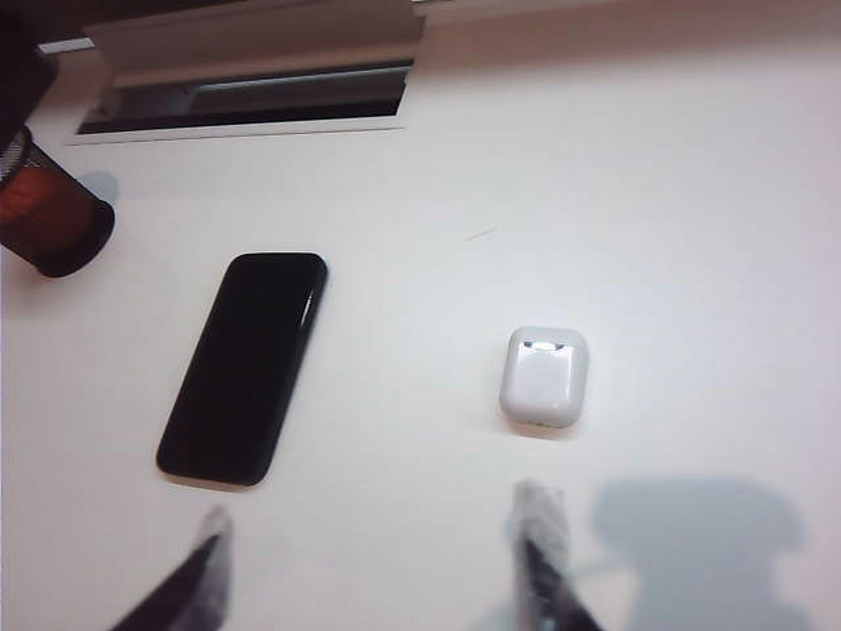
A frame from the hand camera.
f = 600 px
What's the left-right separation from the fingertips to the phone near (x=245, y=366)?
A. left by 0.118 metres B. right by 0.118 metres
A
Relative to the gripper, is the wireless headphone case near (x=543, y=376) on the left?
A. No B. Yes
A
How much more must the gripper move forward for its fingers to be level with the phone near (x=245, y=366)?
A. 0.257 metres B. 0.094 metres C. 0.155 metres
A
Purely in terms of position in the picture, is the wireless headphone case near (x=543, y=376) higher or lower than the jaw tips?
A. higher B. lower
A
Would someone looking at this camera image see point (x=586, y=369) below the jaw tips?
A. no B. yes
A
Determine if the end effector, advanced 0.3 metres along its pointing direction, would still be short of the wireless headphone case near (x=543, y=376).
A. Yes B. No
B
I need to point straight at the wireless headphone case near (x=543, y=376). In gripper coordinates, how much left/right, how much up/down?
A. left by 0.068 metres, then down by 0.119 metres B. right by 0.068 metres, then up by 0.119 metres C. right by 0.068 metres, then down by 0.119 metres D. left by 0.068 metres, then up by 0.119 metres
C
